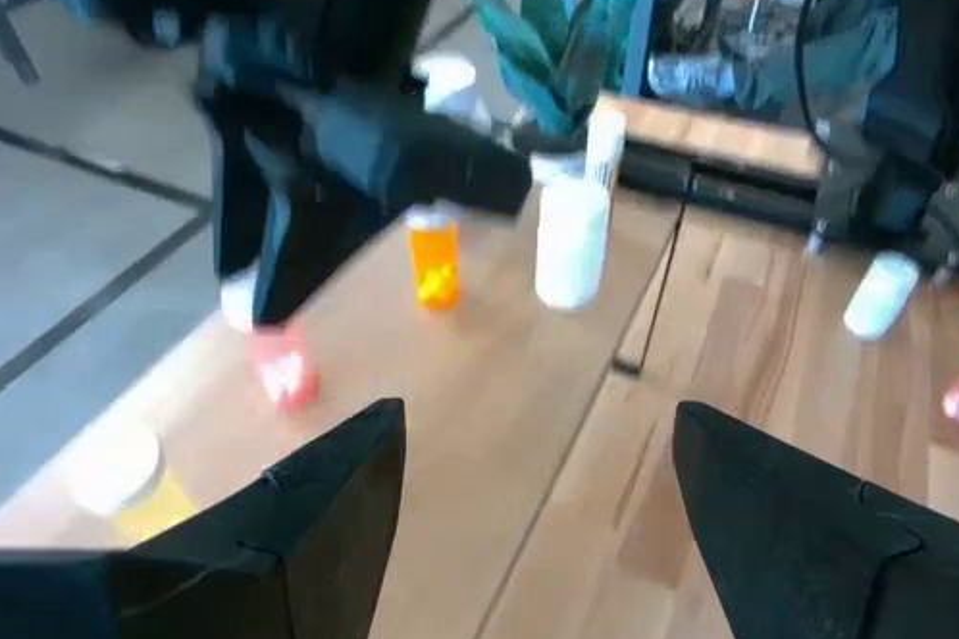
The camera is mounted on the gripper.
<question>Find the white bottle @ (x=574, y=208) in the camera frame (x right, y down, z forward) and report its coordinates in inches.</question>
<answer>(1.5, -2.1, 11.4)</answer>
